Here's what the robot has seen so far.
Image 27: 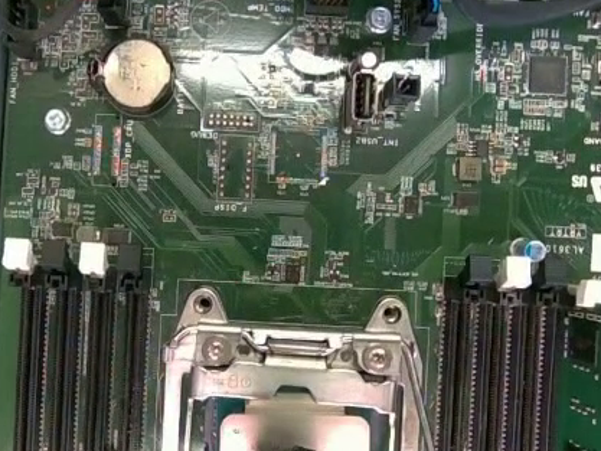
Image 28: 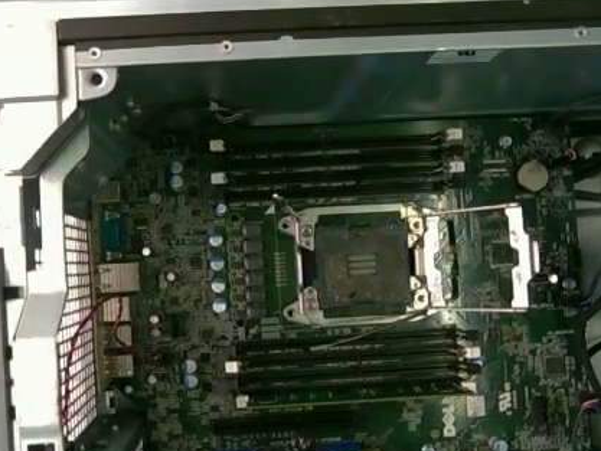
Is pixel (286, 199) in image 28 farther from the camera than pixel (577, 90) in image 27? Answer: yep
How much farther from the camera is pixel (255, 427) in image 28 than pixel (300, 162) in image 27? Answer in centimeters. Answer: 18
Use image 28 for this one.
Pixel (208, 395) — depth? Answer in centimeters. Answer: 35
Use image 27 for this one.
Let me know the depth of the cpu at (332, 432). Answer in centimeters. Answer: 16
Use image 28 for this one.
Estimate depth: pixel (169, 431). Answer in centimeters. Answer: 35
